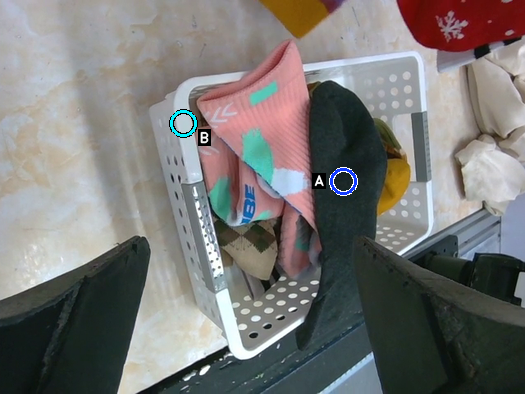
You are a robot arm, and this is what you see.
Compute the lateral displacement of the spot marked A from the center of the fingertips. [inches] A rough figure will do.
3 right

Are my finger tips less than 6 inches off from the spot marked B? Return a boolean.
True

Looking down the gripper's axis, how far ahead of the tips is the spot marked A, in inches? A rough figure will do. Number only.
5

